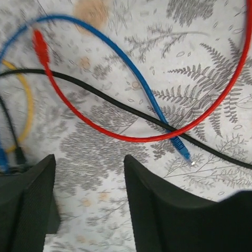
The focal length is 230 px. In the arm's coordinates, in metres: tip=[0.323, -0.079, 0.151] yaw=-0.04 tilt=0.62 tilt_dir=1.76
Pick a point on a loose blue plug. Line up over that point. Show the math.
Loose blue plug: at (180, 146)
Going straight down, the gripper lands at: (110, 113)
Gap right in the image ≈ 0.085 m
Gap up in the image ≈ -0.034 m
Image right, in the arm's axes = (cos(yaw), sin(yaw)) = (cos(-0.04), sin(-0.04)) = (0.999, -0.040)
Image up, in the arm's axes = (-sin(yaw), cos(yaw)) = (0.040, 0.999)
Move = gap right × image right + gap up × image up = 0.085 × (0.999, -0.040) + (-0.034) × (0.040, 0.999) = (0.084, -0.037) m
Goal = tip + move = (0.323, -0.079) + (0.084, -0.037) = (0.407, -0.116) m
Length of the move = √(0.084² + (-0.037)²) = 0.092 m
Lined up to begin with (within 0.02 m)? 0.092 ≥ 0.02, so no
